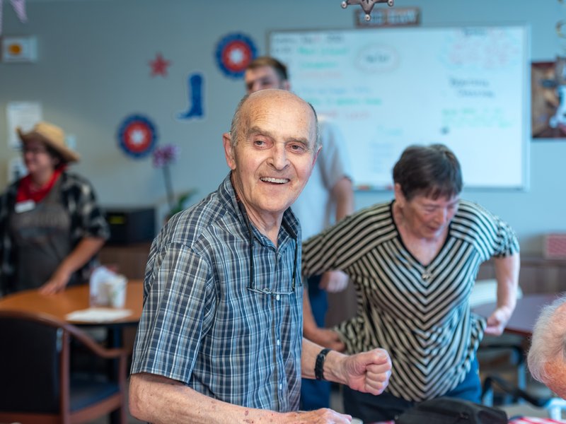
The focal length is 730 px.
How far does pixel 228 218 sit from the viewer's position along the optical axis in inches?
56.8

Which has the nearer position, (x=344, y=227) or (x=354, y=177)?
(x=344, y=227)

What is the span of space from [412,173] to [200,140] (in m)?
3.66

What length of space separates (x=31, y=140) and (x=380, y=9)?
2.69 m

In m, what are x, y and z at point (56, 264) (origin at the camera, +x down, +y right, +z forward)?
(0.29, -1.24, 4.00)

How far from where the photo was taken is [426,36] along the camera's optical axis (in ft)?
17.0

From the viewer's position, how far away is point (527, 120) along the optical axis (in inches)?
201

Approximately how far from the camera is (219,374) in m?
1.40

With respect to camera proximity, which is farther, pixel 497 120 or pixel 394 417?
pixel 497 120

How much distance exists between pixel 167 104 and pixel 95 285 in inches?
87.9

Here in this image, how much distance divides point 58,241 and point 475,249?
2528mm

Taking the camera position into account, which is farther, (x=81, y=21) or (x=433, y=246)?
(x=81, y=21)

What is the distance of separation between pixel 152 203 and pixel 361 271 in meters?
3.74

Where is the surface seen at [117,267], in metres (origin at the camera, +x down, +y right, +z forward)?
(0.40, -1.18, 5.21)

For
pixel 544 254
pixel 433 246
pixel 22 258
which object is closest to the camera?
pixel 433 246

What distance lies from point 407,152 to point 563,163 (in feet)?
11.1

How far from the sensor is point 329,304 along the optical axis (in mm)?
4965

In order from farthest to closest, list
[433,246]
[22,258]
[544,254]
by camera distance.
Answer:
[544,254], [22,258], [433,246]

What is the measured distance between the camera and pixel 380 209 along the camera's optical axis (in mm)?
2217

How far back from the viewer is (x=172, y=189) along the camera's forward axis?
5621 millimetres

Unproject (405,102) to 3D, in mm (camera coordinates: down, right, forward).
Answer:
(-779, 869, 5203)

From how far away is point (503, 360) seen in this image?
193 inches

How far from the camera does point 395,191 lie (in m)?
2.15
